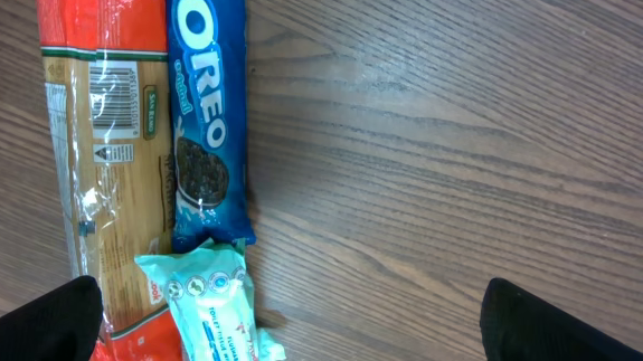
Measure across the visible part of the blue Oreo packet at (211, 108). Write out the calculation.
Actual size ≈ 4.6 cm
Endpoints: (171, 110), (246, 108)
Size in the image = √((246 − 171)² + (110 − 108)²) = 75 px
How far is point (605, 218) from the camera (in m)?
0.271
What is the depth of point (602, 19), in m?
0.233
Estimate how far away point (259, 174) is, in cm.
26.6
